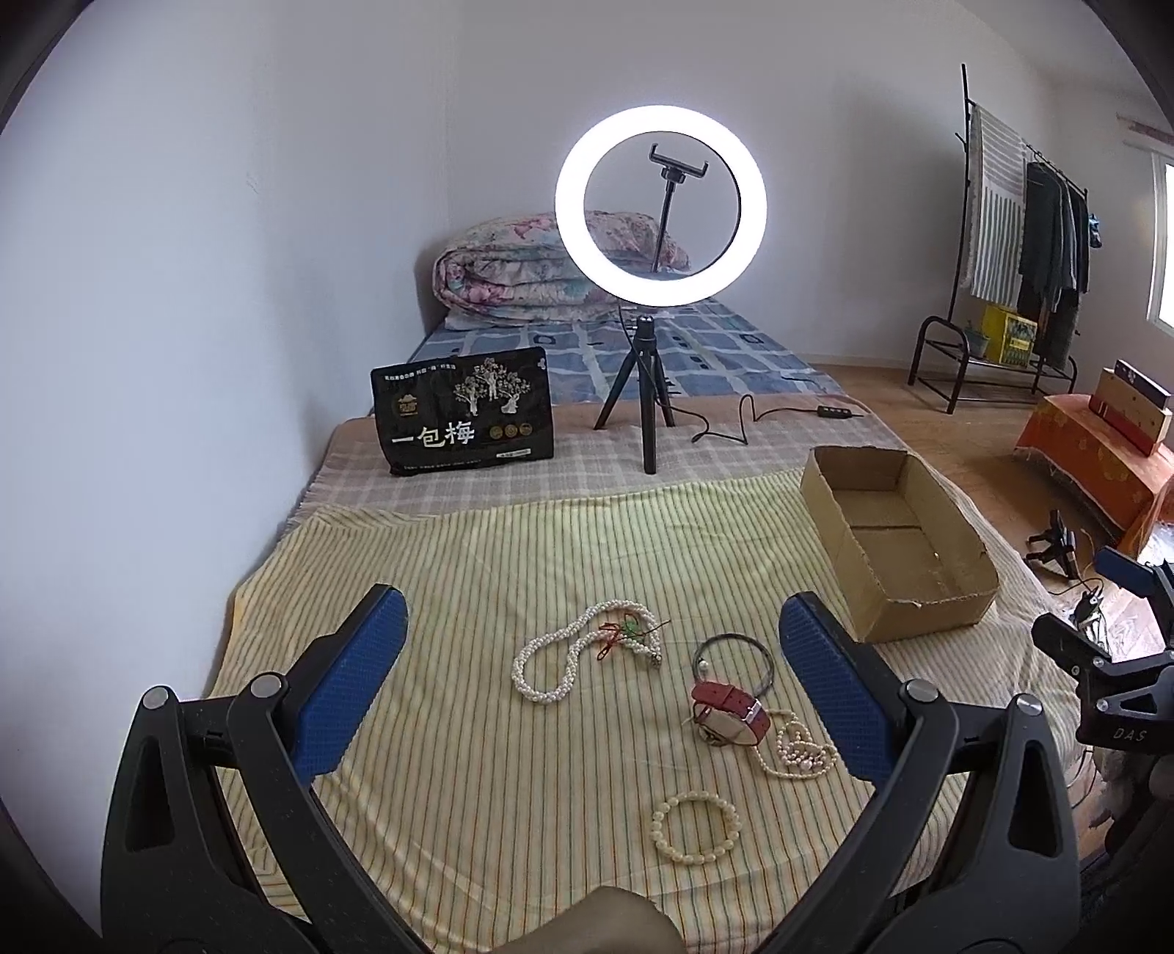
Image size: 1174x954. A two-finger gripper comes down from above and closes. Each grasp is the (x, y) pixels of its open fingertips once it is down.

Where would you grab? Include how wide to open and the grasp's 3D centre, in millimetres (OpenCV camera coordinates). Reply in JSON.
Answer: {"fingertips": [[679, 696], [776, 736]], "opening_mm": 80, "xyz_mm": [100, 184, 280]}

